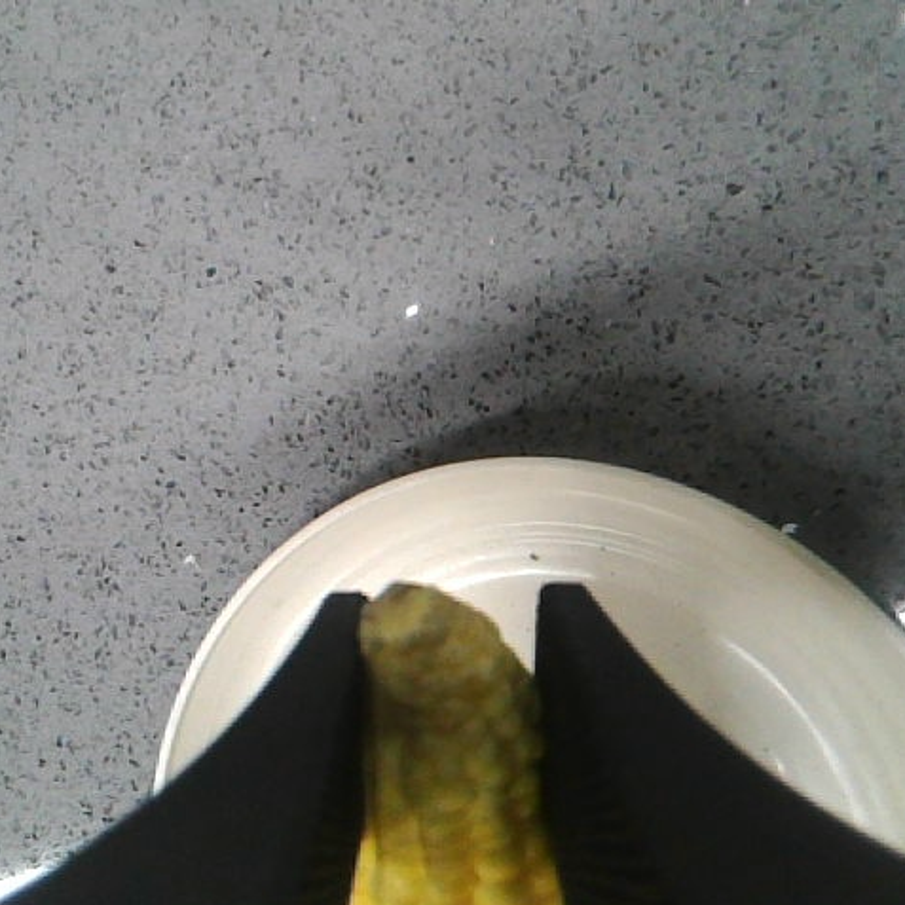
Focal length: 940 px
Please check if the fingers are aligned to the white plate @ (x=754, y=630) within 5 centimetres.
Nope
Tell me the along-axis distance from the gripper's tips to the white plate @ (x=754, y=630).
7.5 centimetres
Straight-line distance, gripper fingertips to the corn @ (x=456, y=835)?
2.6 centimetres
